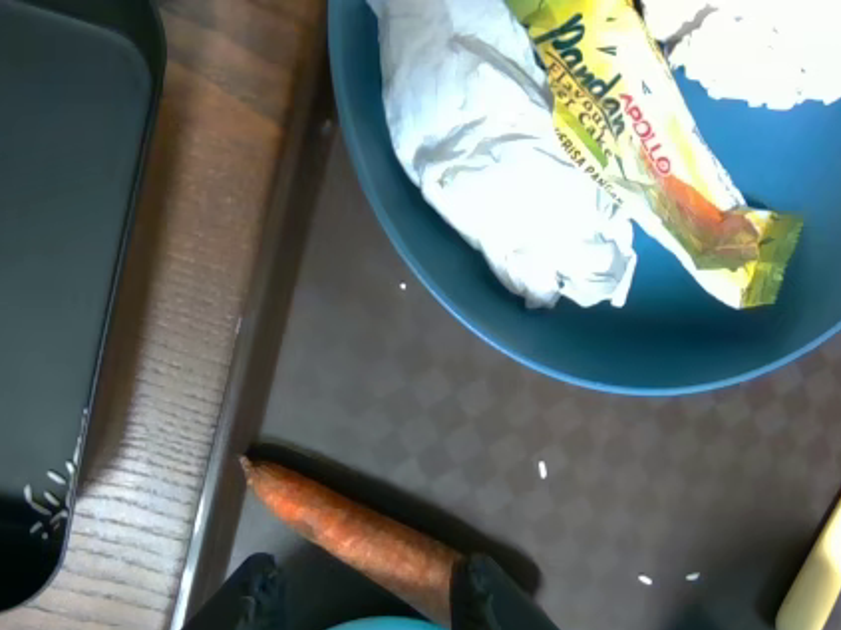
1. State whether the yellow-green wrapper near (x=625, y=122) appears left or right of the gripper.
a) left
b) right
b
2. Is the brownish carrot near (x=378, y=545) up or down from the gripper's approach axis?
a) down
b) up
a
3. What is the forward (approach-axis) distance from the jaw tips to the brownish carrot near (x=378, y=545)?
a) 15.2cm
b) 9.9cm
b
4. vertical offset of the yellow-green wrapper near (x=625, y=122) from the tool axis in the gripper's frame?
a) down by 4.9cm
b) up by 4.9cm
b
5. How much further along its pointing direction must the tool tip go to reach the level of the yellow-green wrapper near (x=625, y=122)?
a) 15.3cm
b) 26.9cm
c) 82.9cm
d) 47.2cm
a
